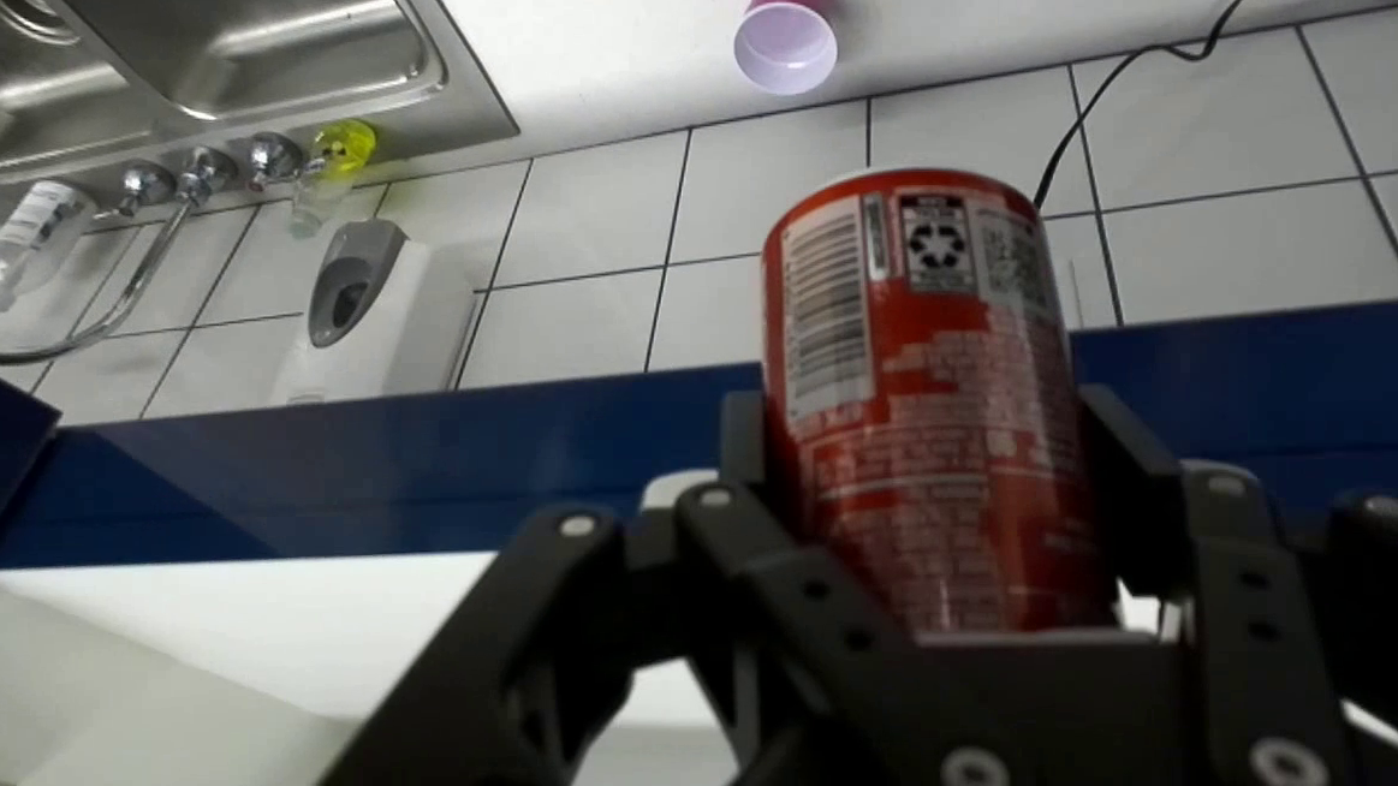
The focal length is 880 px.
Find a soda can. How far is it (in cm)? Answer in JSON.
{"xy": [940, 439], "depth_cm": 13.1}
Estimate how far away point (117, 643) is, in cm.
45.0
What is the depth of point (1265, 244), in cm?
71.1
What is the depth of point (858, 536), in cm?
12.8
